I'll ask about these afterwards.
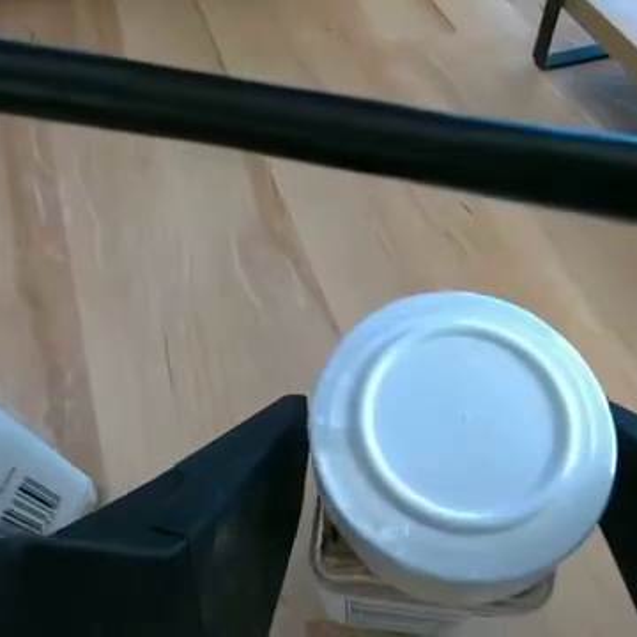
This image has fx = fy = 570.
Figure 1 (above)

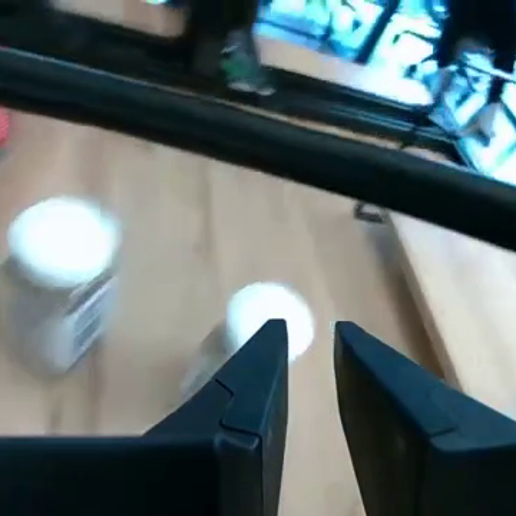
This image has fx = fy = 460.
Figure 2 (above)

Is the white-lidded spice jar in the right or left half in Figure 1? Right.
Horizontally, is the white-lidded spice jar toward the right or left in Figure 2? Left.
